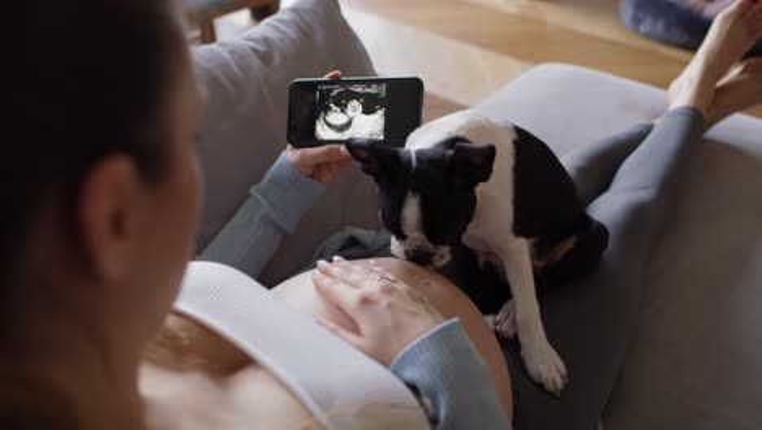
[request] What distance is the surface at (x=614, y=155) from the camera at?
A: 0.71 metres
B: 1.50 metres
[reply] B
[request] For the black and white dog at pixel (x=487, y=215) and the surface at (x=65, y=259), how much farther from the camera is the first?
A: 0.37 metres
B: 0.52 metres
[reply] B
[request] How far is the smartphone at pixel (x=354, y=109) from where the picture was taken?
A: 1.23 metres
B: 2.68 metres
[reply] A
